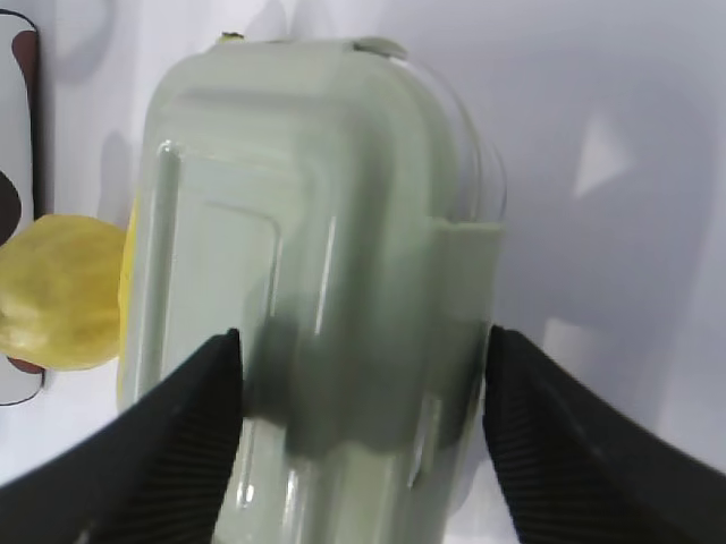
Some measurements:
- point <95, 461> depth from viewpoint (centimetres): 7
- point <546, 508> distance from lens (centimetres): 9
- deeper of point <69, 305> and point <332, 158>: point <69, 305>
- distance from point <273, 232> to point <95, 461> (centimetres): 6
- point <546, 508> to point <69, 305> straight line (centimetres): 20
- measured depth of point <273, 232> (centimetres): 12
